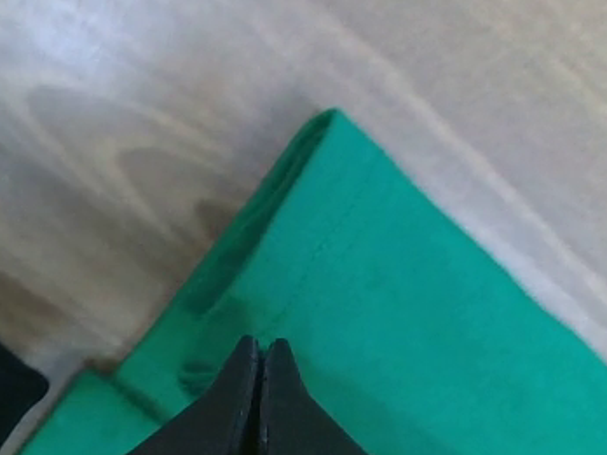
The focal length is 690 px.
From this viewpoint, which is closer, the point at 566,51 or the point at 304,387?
the point at 304,387

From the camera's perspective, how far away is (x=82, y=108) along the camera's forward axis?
0.171 meters

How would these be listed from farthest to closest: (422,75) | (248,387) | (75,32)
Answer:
(422,75)
(75,32)
(248,387)

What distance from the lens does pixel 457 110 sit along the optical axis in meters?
0.193

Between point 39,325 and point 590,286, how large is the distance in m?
0.162

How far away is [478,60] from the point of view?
192 millimetres

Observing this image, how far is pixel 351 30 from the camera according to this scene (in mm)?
183

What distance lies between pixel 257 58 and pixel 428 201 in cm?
6.1

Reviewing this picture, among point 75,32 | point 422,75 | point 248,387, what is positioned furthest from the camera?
point 422,75

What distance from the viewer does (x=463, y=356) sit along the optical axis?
0.652 ft

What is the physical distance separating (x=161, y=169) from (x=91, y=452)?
0.249 feet

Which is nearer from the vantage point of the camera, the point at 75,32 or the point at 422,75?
the point at 75,32

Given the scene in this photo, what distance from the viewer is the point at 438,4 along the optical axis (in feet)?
0.614

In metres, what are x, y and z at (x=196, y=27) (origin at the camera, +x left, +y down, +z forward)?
(0.027, -0.050, 0.174)

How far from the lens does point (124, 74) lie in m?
0.172

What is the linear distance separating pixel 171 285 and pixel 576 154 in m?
0.123

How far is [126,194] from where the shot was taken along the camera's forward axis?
0.177m

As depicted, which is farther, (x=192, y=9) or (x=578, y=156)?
(x=578, y=156)

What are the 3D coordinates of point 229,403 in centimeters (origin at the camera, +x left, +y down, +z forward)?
(1.1, 2.7, 10.3)

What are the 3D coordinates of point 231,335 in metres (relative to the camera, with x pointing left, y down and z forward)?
(0.019, 0.029, 0.182)

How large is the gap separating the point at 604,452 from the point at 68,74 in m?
0.194

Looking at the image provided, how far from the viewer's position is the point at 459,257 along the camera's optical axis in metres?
0.195

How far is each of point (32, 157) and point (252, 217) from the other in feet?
0.187
